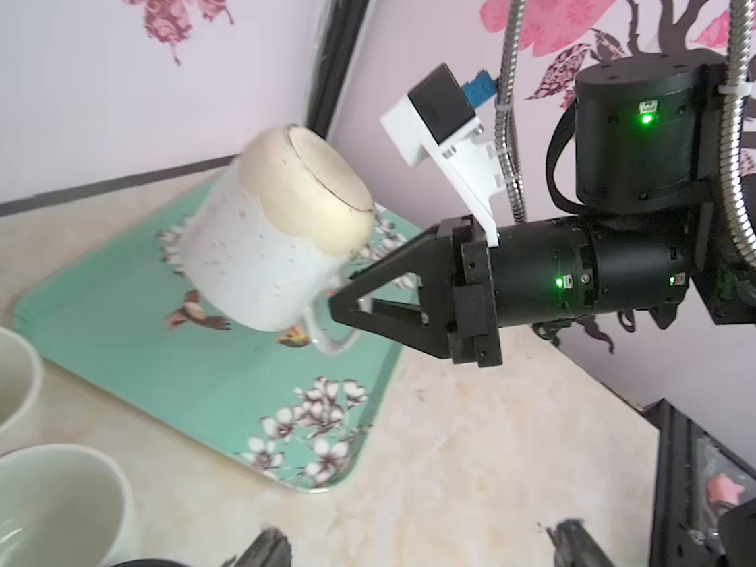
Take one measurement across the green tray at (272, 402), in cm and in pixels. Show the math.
True size: about 30.8 cm
Edges: (95, 251), (379, 405)
Size in pixels = sqrt((379 - 95)^2 + (405 - 251)^2) = 323 px
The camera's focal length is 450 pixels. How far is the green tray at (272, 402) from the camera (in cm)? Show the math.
Depth = focal length * true size / size in pixels = 450 * 30.8 / 323 = 42.9 cm
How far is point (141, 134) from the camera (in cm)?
56.7
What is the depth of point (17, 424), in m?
0.24
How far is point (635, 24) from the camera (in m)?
0.56
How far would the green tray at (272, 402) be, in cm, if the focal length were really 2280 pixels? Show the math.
Depth = focal length * true size / size in pixels = 2280 * 30.8 / 323 = 217.4 cm
